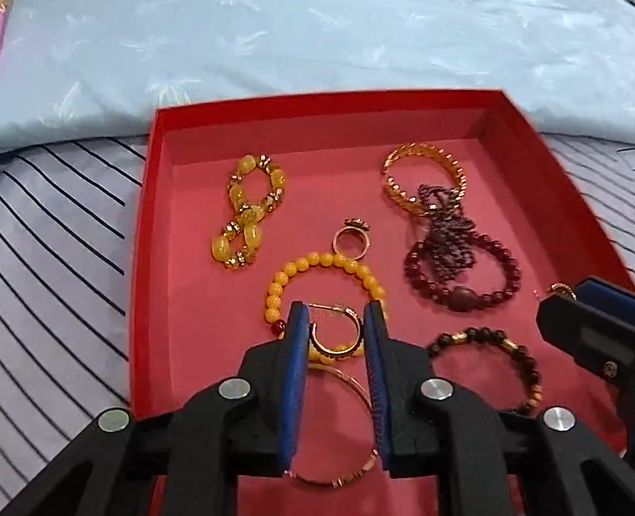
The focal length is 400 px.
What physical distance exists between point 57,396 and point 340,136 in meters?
0.239

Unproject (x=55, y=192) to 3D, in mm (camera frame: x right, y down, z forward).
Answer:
(-188, -41, 242)

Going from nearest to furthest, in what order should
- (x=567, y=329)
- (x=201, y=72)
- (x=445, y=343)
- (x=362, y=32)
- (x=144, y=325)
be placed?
(x=567, y=329) → (x=144, y=325) → (x=445, y=343) → (x=201, y=72) → (x=362, y=32)

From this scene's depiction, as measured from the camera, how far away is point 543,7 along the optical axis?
1.353 feet

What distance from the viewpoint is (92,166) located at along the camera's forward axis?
0.256 meters

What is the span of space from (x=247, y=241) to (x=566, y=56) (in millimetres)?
389

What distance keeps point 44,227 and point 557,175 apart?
33.9 centimetres

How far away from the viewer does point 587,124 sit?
0.286 metres

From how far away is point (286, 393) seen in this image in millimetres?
79

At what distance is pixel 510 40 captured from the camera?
33.3cm

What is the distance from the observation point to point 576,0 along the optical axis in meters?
0.481

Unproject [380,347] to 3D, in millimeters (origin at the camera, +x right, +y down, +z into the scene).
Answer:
(16, 23, 99)

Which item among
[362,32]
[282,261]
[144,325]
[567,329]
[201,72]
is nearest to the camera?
[567,329]

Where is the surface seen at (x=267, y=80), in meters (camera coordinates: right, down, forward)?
(-0.036, -0.122, 0.258)

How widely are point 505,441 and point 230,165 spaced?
235 millimetres

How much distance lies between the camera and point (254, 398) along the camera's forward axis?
7.7cm

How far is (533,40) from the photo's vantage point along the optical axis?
343mm

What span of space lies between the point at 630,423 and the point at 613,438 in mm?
138

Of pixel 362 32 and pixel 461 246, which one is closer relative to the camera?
pixel 461 246

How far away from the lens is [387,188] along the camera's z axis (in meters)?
0.255

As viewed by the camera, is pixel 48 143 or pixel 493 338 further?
pixel 48 143

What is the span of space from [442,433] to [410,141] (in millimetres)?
239

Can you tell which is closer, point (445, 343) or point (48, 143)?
point (445, 343)
